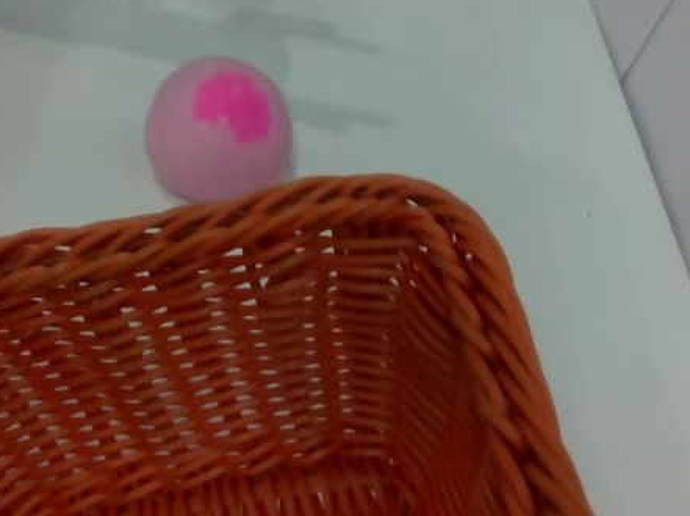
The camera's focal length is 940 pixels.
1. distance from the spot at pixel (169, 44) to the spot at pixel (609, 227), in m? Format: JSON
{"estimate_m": 0.248}
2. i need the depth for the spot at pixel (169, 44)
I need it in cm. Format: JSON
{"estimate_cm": 49.5}
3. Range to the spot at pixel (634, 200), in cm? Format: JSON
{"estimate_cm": 51.2}
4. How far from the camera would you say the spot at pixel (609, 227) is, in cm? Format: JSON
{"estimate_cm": 49.2}
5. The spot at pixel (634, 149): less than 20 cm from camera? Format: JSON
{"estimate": false}
